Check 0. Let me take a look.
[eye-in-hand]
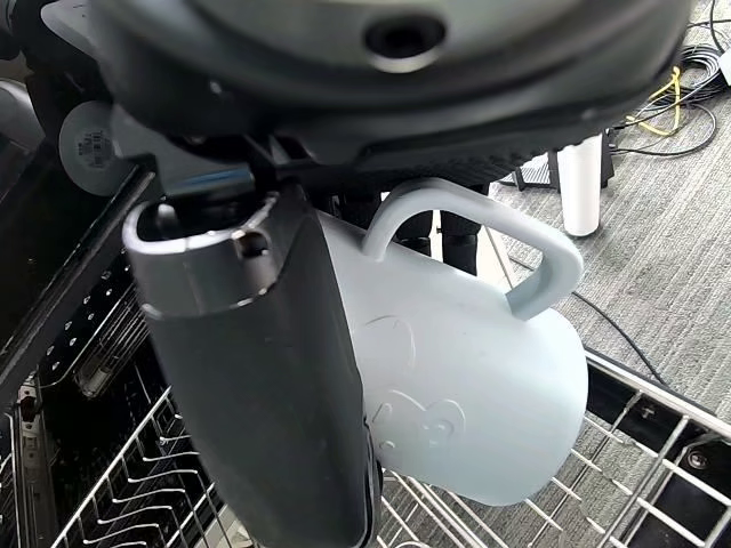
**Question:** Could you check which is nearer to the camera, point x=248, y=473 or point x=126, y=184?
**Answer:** Point x=248, y=473.

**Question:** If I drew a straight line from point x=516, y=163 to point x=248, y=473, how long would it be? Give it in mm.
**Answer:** 82 millimeters.

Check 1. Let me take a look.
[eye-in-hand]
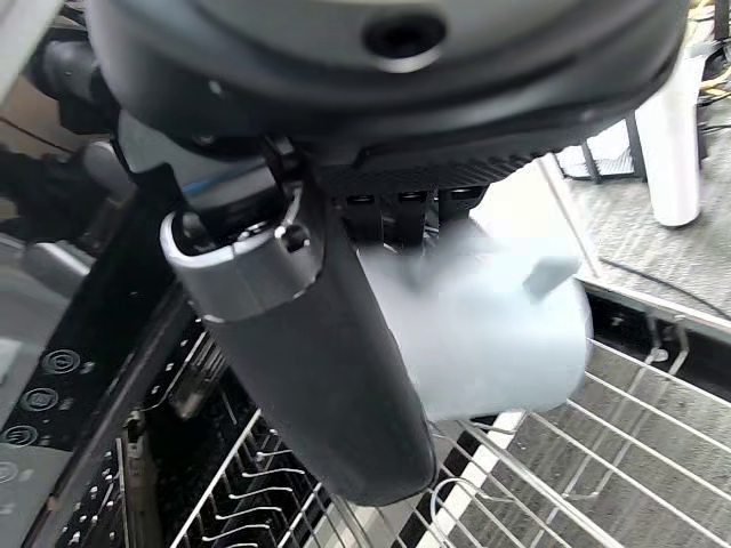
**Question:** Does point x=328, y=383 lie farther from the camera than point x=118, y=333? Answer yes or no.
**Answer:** No.

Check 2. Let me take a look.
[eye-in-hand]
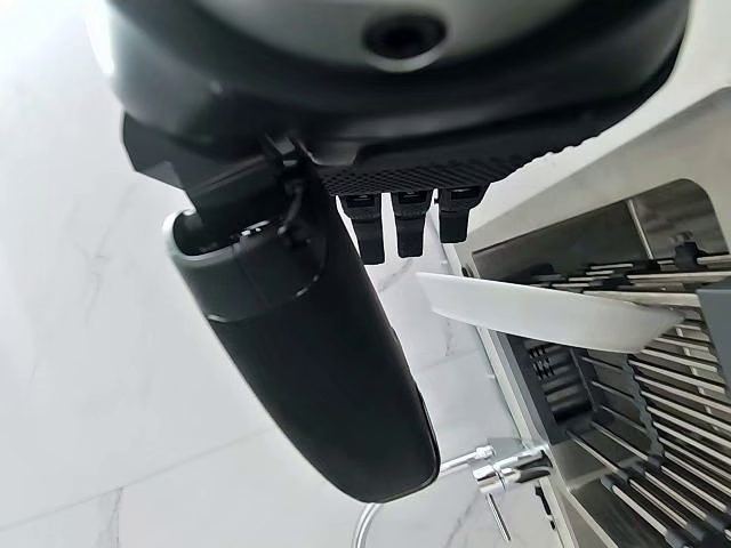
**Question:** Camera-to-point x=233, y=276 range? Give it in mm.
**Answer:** 62 millimeters.

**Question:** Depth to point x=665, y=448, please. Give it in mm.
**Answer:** 290 millimeters.

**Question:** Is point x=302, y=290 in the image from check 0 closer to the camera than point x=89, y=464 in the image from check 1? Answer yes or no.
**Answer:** Yes.

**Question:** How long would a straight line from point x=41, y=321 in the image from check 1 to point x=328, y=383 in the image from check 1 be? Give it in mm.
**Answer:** 179 millimeters.

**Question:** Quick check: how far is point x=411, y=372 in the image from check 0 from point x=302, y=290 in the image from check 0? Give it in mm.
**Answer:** 52 millimeters.

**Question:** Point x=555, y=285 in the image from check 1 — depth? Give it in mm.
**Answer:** 138 millimeters.

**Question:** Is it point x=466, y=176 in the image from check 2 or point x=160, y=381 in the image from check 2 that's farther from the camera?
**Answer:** Point x=160, y=381 in the image from check 2.

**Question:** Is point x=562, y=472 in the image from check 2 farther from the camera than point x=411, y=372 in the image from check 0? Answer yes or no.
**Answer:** Yes.

